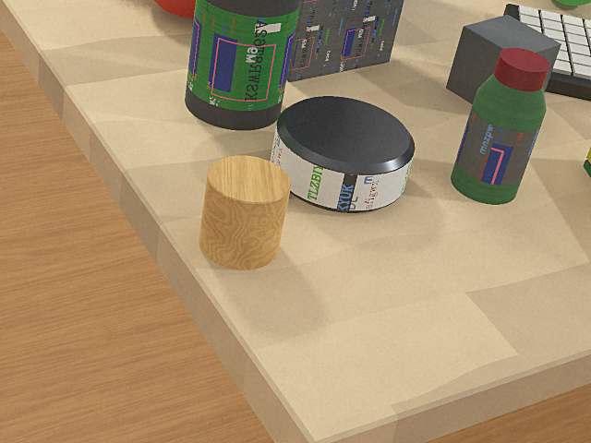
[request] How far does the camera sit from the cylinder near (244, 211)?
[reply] About 20.2in from the camera.
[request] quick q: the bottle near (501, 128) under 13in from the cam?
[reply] no
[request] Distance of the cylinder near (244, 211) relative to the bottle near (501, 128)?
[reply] Approximately 7.0in.
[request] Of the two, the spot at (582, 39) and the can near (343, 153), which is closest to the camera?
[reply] The can near (343, 153) sits closer.
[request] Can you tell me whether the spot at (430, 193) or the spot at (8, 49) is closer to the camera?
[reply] It looks like the spot at (430, 193) is nearer.
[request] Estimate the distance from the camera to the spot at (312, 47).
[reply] Around 27.8in.
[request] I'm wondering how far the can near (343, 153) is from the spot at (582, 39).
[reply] I get 13.2in.
